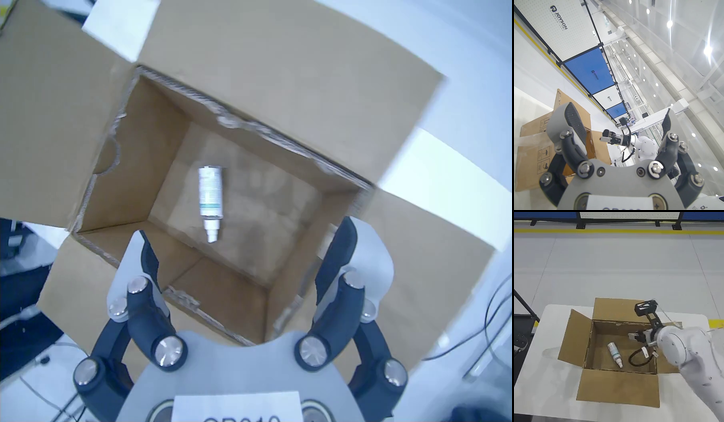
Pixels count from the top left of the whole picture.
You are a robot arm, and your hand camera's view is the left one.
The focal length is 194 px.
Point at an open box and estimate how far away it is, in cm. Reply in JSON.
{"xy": [279, 59], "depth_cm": 18.7}
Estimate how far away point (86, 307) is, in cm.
22.8
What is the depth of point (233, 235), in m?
0.371
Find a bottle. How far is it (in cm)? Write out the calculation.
Location: (209, 196)
Edge pixels: (210, 165), (211, 243)
Apparent size = √((211 - 210)² + (243 - 165)²) = 78 px
Physical size ≈ 13.8 cm
Depth = focal length · physical size / apparent size = 194 · 13.8 / 78 = 34.3 cm
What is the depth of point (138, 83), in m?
0.222
